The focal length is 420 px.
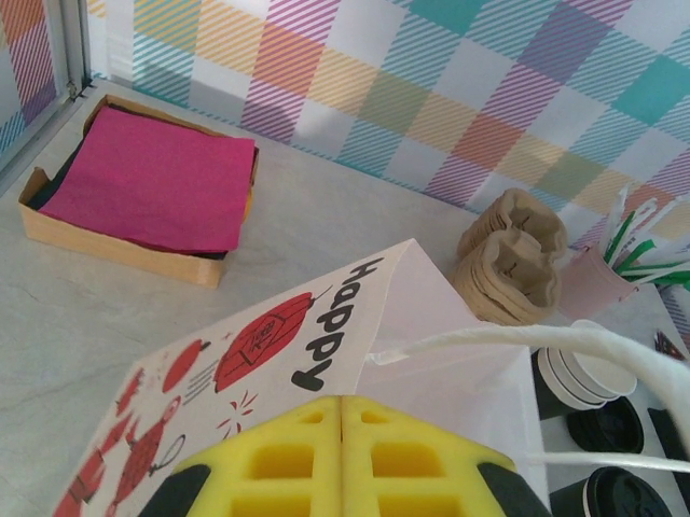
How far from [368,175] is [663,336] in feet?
2.03

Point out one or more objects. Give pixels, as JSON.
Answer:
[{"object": "white paper bag", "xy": [453, 312]}]

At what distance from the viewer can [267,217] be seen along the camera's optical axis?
595mm

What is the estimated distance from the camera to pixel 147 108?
0.56 m

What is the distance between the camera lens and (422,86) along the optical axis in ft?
2.11

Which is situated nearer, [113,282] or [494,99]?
[113,282]

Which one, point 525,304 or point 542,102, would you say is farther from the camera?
point 542,102

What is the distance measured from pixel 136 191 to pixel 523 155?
1.998 ft

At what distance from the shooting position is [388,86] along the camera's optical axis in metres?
0.65

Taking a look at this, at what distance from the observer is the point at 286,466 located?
0.236 feet

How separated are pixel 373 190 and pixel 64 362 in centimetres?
50.6

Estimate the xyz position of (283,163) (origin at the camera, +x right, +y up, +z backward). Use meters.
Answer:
(-0.089, 0.155, -0.677)

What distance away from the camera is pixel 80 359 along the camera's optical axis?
398mm

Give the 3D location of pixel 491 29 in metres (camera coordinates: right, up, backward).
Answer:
(0.208, 0.316, -0.574)

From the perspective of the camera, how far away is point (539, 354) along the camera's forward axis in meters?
0.49

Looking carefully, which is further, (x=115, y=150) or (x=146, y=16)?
(x=146, y=16)

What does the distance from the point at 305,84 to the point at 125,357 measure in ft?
1.52

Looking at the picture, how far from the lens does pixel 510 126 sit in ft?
2.24
